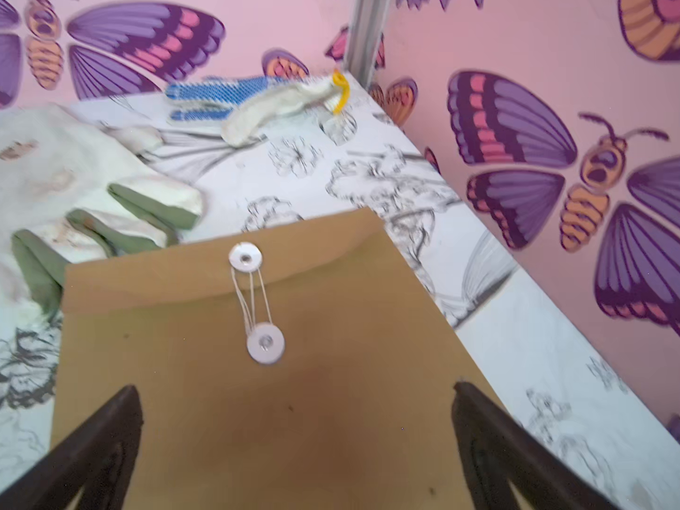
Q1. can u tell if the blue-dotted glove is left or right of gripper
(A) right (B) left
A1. B

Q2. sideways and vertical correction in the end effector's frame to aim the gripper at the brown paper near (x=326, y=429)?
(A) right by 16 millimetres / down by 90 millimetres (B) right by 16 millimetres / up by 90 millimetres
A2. A

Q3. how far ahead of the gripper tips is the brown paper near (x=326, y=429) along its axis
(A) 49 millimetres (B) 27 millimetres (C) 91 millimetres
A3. A

